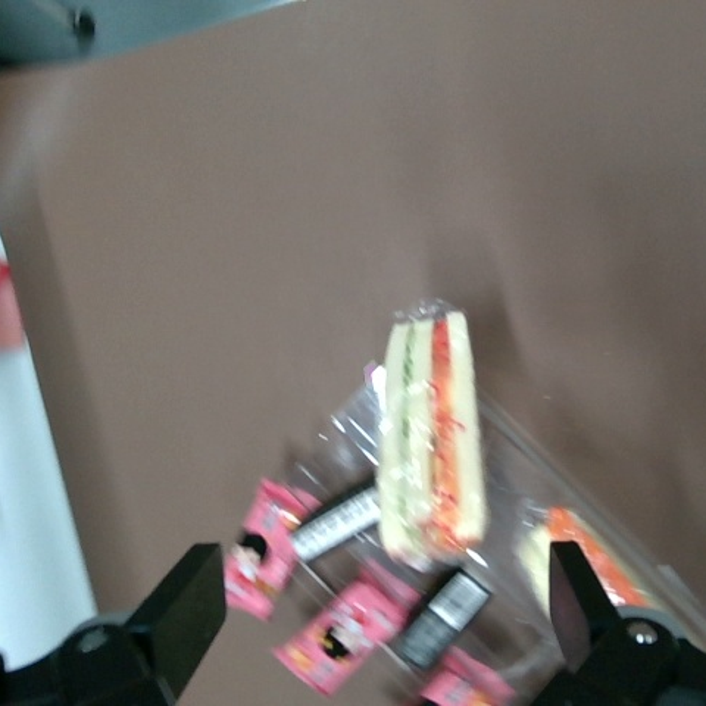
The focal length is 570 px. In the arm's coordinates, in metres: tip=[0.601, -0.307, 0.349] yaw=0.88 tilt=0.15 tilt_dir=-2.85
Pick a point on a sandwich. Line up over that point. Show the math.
Sandwich: at (430, 434)
Where the gripper would land: (440, 447)
Gap right in the image ≈ -0.007 m
Gap up in the image ≈ 0.005 m
Image right, in the arm's axes = (cos(yaw), sin(yaw)) = (cos(0.88), sin(0.88)) = (0.637, 0.771)
Image up, in the arm's axes = (-sin(yaw), cos(yaw)) = (-0.771, 0.637)
Move = gap right × image right + gap up × image up = -0.007 × (0.637, 0.771) + 0.005 × (-0.771, 0.637) = (-0.008, -0.002) m
Goal = tip + move = (0.601, -0.307) + (-0.008, -0.002) = (0.593, -0.309) m
Distance to move = √((-0.008)² + (-0.002)²) = 0.008 m
Lined up before moving (within 0.02 m)? 0.008 < 0.02, so yes
